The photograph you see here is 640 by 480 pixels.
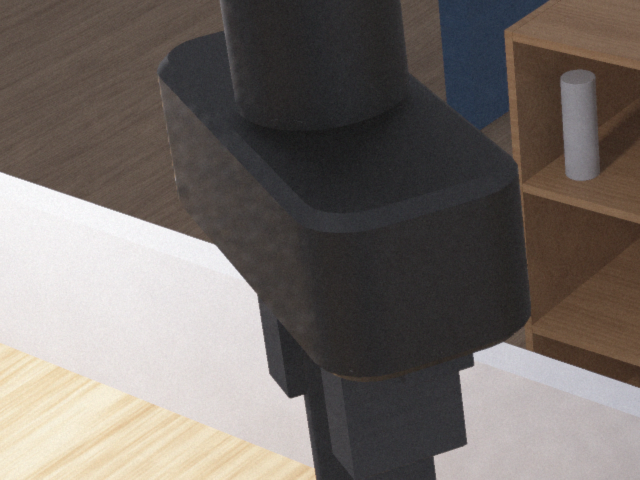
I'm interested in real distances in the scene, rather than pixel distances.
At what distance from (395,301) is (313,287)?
2.1 cm

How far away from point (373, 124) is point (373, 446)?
9.0 cm

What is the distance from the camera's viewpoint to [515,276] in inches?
23.57

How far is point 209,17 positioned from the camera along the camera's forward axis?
3758 mm

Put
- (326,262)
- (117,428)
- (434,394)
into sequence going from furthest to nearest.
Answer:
(117,428)
(434,394)
(326,262)

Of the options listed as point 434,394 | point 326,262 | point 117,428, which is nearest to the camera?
point 326,262

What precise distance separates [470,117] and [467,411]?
7.122 feet

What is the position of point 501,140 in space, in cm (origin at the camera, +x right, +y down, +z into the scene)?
(25.2, -13.8, 328.4)

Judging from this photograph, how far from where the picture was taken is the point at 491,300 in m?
0.60

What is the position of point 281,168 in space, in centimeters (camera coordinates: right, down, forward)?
(-1.0, -1.8, 60.4)

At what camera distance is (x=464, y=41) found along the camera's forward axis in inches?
127.68

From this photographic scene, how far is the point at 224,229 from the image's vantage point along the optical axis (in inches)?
25.73

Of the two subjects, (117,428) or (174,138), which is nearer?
(174,138)

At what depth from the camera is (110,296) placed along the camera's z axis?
1300mm

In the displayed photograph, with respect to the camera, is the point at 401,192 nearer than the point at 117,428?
Yes

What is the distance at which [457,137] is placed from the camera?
1.992ft

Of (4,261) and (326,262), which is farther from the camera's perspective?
(4,261)

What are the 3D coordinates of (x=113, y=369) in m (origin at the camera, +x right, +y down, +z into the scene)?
(-0.116, 0.073, 1.329)

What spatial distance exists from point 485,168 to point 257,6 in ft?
0.24

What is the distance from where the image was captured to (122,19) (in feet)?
12.42

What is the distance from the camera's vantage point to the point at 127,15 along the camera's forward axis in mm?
3798

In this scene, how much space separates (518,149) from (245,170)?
136.2 centimetres

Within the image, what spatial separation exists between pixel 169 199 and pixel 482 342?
8.673 feet
